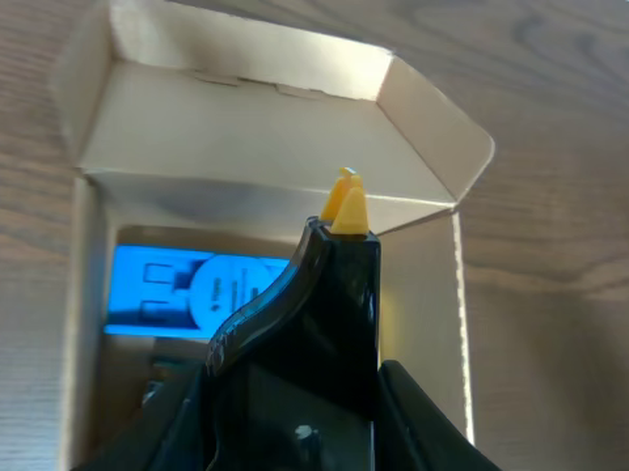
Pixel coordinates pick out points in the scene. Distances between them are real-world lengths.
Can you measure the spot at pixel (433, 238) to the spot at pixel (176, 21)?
~8 in

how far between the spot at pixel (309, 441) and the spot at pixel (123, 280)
~8 in

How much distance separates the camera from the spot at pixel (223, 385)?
~3 in

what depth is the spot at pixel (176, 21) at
~10 in

